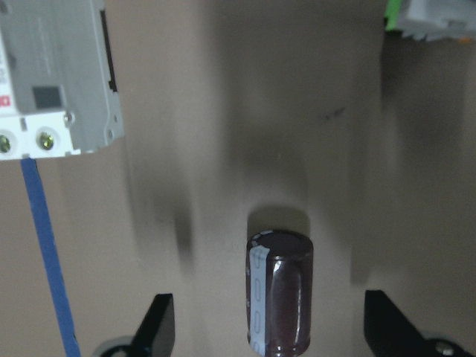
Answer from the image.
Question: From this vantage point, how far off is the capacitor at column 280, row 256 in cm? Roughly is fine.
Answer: about 14 cm

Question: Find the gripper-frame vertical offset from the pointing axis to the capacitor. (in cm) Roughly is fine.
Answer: up by 3 cm

